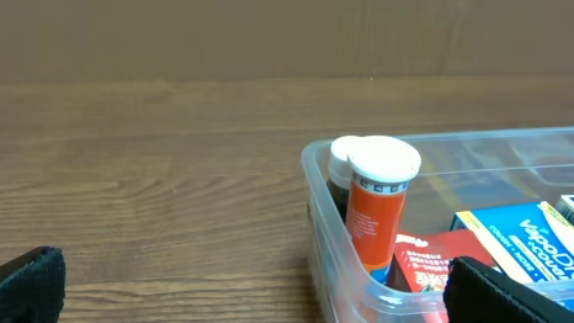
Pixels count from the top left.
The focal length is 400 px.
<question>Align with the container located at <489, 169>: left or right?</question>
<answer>Right.</answer>
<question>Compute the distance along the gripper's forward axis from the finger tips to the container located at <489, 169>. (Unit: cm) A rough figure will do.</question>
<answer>19 cm.</answer>
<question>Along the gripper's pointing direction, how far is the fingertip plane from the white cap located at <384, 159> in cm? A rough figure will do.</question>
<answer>9 cm.</answer>
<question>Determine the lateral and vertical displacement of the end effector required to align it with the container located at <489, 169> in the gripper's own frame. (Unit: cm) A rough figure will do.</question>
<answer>Right 18 cm / down 9 cm.</answer>
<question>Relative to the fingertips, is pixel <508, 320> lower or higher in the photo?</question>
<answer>Lower.</answer>
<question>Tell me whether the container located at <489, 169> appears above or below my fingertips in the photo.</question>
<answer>Above.</answer>
